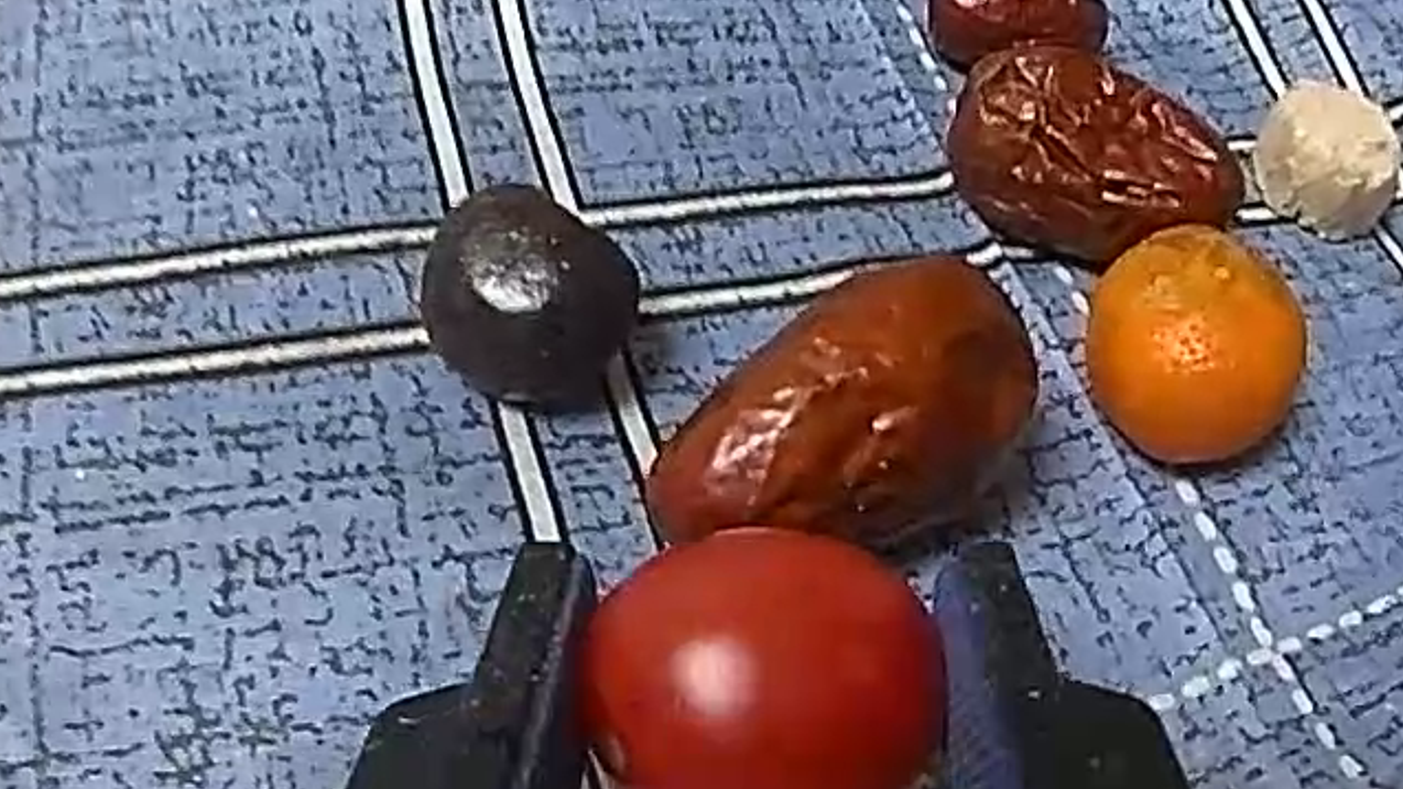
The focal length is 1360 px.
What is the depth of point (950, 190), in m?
0.205
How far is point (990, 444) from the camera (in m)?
0.147
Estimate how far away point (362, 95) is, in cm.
19.0
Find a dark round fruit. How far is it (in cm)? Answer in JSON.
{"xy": [523, 289], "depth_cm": 15.3}
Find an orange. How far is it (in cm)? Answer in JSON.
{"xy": [1194, 349], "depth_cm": 16.2}
